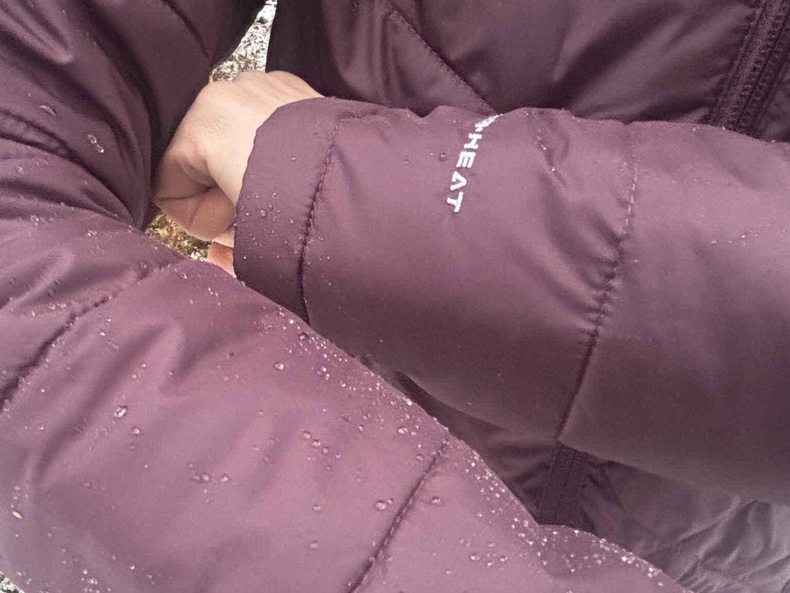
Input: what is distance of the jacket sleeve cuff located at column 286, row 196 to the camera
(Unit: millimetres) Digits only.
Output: 446
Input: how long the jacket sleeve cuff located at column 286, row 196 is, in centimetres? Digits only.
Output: 10.5
